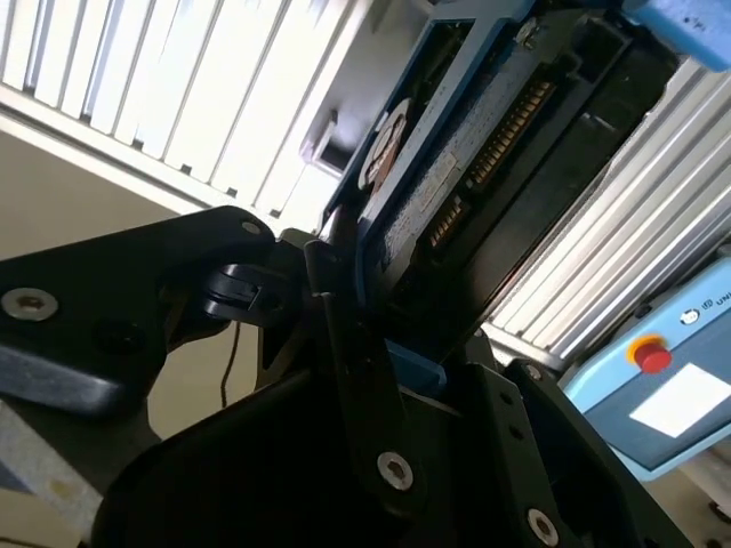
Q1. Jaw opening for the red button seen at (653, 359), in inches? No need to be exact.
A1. 1in.

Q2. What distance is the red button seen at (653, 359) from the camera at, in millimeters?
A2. 414mm.

